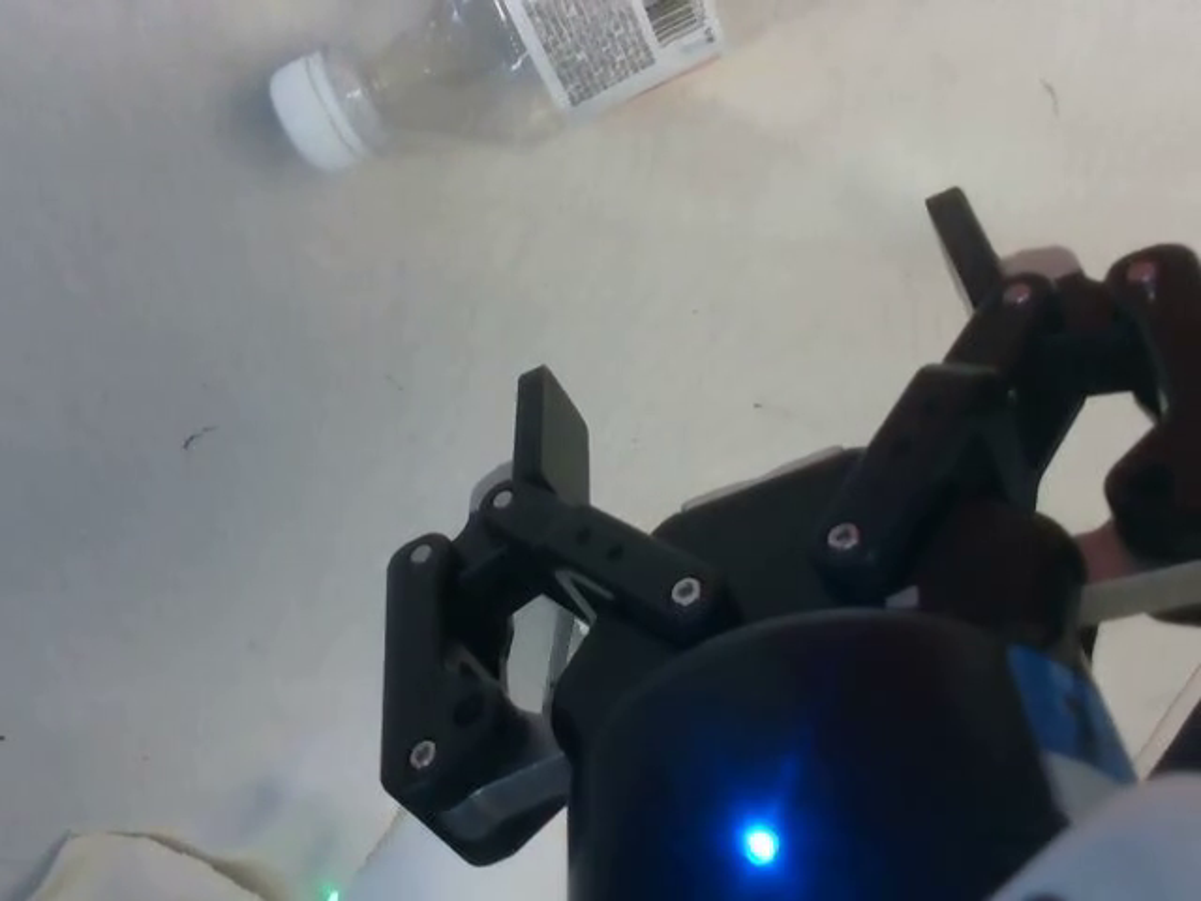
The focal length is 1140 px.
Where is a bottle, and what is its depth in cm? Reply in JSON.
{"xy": [494, 70], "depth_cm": 36.4}
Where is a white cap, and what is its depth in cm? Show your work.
Location: (314, 121)
Edge pixels: (285, 131), (341, 104)
Apparent span = √((341 - 285)² + (131 - 104)²) = 62 px
Actual span ≈ 1.8 cm
Distance = focal length × actual span / apparent span = 1140 × 1.8 / 62 = 33.1 cm
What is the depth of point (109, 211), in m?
0.37
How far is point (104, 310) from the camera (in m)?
0.40
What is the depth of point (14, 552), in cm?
46.6
